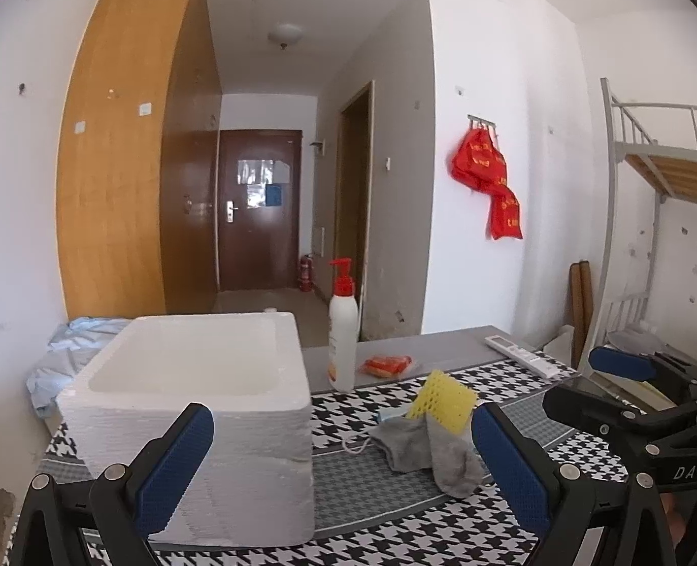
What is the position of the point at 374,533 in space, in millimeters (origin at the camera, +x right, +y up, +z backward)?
(25, -226, -217)

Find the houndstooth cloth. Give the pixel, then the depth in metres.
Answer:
[380, 564], 0.182 metres

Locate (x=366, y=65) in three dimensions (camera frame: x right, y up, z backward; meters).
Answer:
(0.156, 1.779, -2.090)

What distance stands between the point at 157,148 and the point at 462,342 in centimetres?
139.5

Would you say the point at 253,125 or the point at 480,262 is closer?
the point at 480,262

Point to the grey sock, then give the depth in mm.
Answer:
(423,444), 311 mm

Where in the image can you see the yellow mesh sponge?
(443, 399)

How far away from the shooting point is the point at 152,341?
276 mm

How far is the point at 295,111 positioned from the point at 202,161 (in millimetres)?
1746

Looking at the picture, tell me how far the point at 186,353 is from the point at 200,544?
19.7cm

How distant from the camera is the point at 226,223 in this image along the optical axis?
359.7 centimetres

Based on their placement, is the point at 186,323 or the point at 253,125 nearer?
the point at 186,323

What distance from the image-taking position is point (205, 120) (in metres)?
2.23

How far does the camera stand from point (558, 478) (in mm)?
57

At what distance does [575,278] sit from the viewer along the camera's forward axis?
1957 millimetres

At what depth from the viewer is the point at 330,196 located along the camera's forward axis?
3.10 metres

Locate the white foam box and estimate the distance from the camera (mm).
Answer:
(246, 460), 164 mm

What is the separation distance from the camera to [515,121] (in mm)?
1512

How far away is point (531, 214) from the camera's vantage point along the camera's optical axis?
1691 millimetres

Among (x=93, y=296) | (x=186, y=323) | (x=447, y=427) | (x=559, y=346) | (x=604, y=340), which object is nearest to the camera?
(x=186, y=323)

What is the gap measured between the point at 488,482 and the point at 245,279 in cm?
384.6
